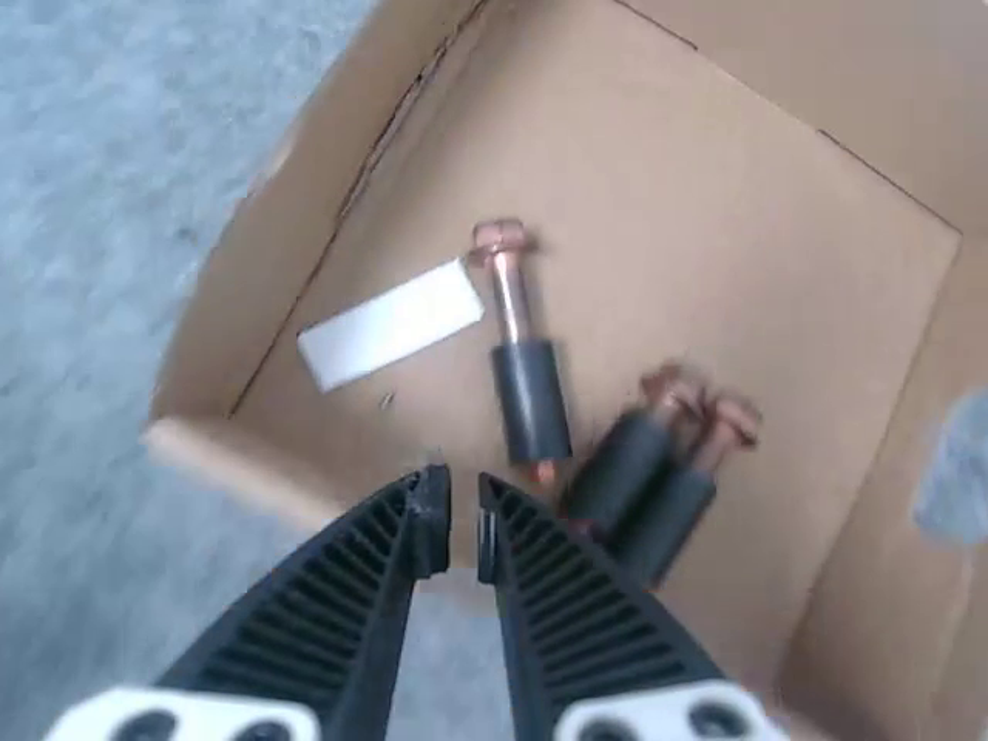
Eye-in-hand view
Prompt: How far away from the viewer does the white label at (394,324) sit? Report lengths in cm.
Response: 19.9 cm

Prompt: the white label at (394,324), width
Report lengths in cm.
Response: 1.9 cm

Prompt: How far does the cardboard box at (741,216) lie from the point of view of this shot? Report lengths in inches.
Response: 9.0 in

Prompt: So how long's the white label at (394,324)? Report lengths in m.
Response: 0.051 m

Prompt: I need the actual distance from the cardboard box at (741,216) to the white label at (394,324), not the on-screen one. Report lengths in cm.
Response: 11.9 cm

